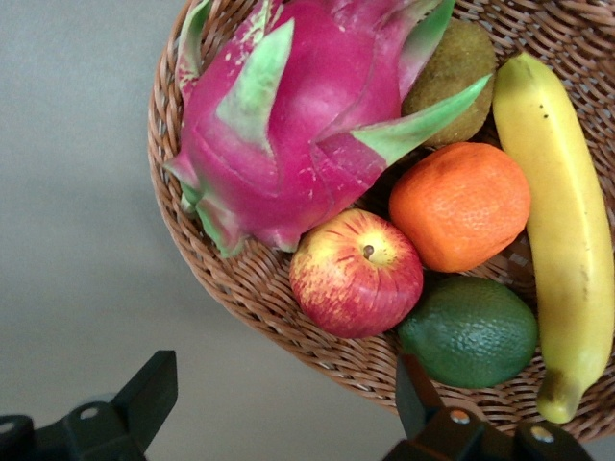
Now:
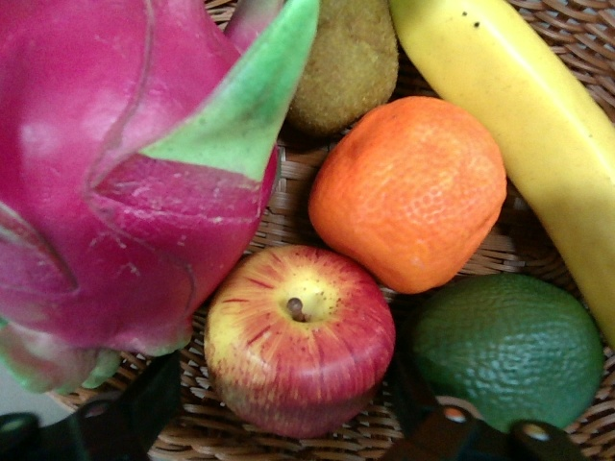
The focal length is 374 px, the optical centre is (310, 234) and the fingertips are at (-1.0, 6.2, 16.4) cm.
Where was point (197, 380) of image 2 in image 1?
[271, 281]
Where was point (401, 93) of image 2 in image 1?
[477, 136]
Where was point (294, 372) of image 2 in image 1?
[361, 287]
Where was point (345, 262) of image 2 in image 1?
[404, 237]
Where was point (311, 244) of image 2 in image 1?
[383, 217]
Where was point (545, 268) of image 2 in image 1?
[525, 290]
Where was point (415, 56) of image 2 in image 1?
[498, 117]
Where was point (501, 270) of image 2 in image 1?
[495, 281]
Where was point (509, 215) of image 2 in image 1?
[515, 245]
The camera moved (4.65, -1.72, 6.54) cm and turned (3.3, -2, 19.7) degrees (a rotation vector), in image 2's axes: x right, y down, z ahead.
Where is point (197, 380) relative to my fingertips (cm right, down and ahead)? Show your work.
Same point in image 1: (271, 281)
Lens distortion: small
Without the rotation = (271, 281) rotated by (-3.3, 2, -19.7) degrees = (306, 311)
Disparity in x = 306 - 197 = 109 px
Pixels from centre = 306 - 310 = -4 px
Depth = (focal length * move right - pixels from centre * move ahead) / disparity = (374 * 4.65 - (-4) * 6.54) / 109 = (1739.1 - (-26.16)) / 109 = 1765.26 / 109 = 16.2 cm
Right of the camera = (x - centre x) * depth / focal length = (197 - 310) * 16.2 / 374 = -4.9 cm
Down from the camera = (y - centre y) * depth / focal length = (380 - 234) * 16.2 / 374 = 6.3 cm
From the fingertips = (right, down, depth) - fingertips = (-4.9, 6.3, 16.2) - (-1.0, 6.2, 16.4) = (-3.9, 0.1, -0.2) cm
Would closing now pinch that exact spot? maybe
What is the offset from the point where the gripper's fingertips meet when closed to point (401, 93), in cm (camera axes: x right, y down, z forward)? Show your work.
Same point in image 1: (477, 136)
Lens distortion: small
Without the rotation = (477, 136) rotated by (-3.3, 2, -19.7) degrees = (450, 105)
Disparity in x = 450 - 401 = 49 px
Pixels from centre = 450 - 310 = 140 px
Depth = (focal length * move right - pixels from centre * move ahead) / disparity = (374 * 4.65 - 140 * 6.54) / 49 = (1739.1 - 915.6) / 49 = 823.5 / 49 = 16.8 cm
Right of the camera = (x - centre x) * depth / focal length = (401 - 310) * 16.8 / 374 = 4.1 cm
Down from the camera = (y - centre y) * depth / focal length = (93 - 234) * 16.8 / 374 = -6.3 cm
From the fingertips = (right, down, depth) - fingertips = (4.1, -6.3, 16.8) - (-1.0, 6.2, 16.4) = (5.1, -12.5, 0.4) cm
Would closing now pinch that exact spot? no
